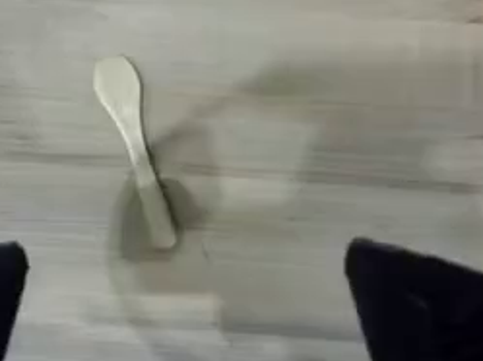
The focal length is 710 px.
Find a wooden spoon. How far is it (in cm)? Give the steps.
Pixel: (136, 152)
Edge pixels: (110, 57), (158, 247)
Size in the image = √((158 − 110)² + (247 − 57)²) = 196 px
True size ≈ 10.9 cm
Depth = focal length × true size ÷ size in the image = 710 × 10.9 ÷ 196 = 39.5 cm
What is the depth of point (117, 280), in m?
0.41
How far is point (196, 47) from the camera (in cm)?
39.0
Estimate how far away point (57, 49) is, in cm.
39.3
